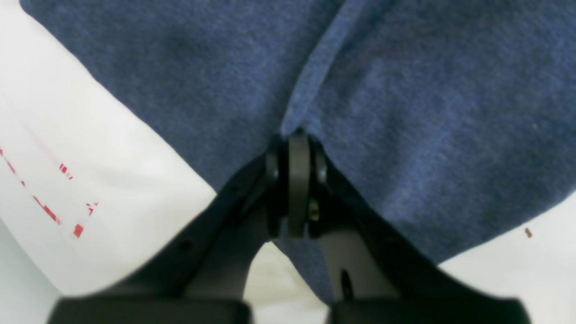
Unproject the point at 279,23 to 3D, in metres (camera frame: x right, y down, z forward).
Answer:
(-0.006, -0.062, 0.107)

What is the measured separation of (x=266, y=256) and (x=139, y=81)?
0.133 metres

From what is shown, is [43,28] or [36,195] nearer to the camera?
[43,28]

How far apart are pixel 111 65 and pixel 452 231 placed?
0.206 meters

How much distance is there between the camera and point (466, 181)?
101 millimetres

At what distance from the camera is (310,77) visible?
0.106 metres

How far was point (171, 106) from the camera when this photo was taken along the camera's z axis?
14.4 centimetres

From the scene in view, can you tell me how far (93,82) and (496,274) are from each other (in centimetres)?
24.6

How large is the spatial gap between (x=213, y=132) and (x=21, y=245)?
41.5 centimetres

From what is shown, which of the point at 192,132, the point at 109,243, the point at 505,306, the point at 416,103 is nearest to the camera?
the point at 505,306

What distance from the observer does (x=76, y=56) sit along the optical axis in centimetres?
15.1

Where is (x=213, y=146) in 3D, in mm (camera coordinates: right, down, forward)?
(-44, -10, 137)

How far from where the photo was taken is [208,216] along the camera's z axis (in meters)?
0.070

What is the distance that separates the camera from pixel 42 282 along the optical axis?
1.158ft

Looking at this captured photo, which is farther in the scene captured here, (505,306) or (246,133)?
(246,133)

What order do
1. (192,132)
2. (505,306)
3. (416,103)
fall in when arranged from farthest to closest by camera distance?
(192,132) > (416,103) > (505,306)

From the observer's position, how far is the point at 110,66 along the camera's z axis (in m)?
0.148

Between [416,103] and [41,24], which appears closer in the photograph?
[416,103]

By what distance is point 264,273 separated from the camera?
0.164 m

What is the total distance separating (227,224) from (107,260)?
25.7 centimetres

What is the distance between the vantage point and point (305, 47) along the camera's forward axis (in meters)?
0.107

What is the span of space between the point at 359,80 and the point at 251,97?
5.1 cm

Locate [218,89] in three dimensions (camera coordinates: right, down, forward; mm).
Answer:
(-38, -38, 125)
